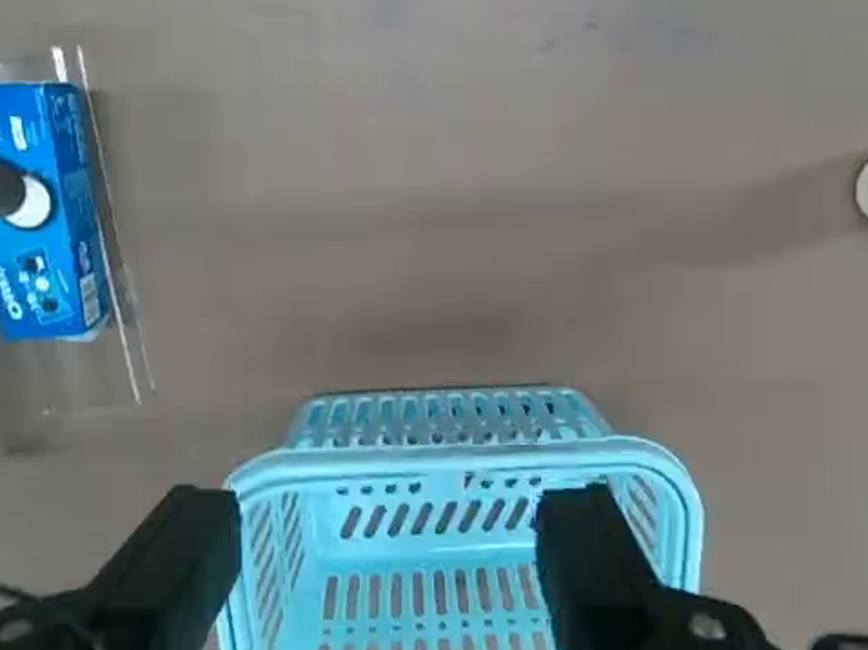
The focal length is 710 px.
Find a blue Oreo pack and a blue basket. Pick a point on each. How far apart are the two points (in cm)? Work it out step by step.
Blue Oreo pack: at (22, 129), depth ≈ 46.2 cm
Blue basket: at (385, 589), depth ≈ 61.8 cm
Gap in the image plane ≈ 43.8 cm
Depth gap = 61.8 − 46.2 = 15.6 cm
Distance = √(gap in the image plane² + depth gap²) = √(43.8² + 15.6²) = 46.5 cm
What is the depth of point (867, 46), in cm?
55.5
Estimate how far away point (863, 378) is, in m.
0.632
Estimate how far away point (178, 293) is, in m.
0.583
